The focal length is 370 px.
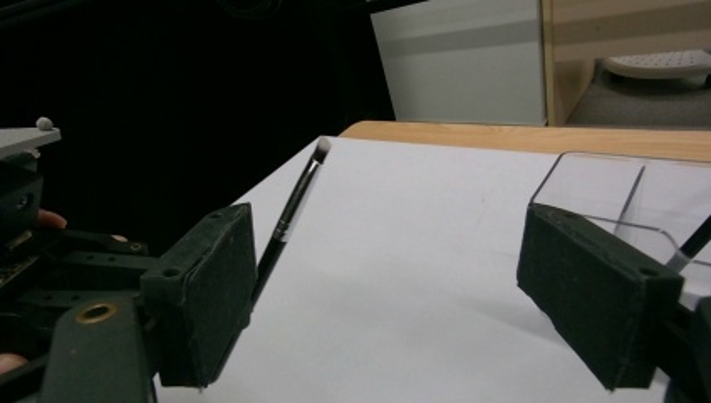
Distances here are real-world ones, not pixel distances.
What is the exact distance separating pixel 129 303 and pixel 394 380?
0.763 ft

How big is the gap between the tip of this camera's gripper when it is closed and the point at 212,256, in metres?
0.055

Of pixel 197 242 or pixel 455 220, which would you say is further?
pixel 455 220

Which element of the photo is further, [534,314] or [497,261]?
[497,261]

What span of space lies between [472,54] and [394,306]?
4.636 feet

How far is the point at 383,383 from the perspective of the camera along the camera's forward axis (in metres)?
0.258

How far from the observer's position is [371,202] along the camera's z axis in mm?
446

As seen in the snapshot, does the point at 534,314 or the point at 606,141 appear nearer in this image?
the point at 534,314

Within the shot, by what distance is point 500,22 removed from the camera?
1334mm

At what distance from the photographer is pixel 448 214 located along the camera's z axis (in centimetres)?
38.1

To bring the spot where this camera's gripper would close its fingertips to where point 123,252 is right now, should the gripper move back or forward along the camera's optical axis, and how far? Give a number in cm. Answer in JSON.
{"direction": "forward", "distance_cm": 7.7}

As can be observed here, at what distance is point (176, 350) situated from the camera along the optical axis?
6.6cm

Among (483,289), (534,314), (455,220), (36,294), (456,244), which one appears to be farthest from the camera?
(455,220)

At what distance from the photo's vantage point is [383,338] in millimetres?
287

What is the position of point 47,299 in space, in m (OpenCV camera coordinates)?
(-0.128, 0.041, 0.151)

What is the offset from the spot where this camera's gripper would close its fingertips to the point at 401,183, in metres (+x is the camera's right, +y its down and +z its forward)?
(0.050, -0.028, 0.344)

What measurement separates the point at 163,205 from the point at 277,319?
103.9 centimetres

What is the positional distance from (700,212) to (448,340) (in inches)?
6.76

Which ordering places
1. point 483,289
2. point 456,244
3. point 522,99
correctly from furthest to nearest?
point 522,99
point 456,244
point 483,289

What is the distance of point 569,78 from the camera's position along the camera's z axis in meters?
1.484

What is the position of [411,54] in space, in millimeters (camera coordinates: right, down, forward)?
(256, -657, 1632)

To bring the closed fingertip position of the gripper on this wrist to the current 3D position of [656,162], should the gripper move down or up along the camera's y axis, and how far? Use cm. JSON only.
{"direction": "up", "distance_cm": 2.9}

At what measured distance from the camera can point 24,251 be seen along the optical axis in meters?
0.166

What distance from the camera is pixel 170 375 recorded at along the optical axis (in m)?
0.068

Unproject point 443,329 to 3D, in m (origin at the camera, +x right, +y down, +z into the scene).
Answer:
(0.068, 0.098, 0.277)

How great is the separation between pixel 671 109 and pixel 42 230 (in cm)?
186.9

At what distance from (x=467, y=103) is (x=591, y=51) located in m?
0.491
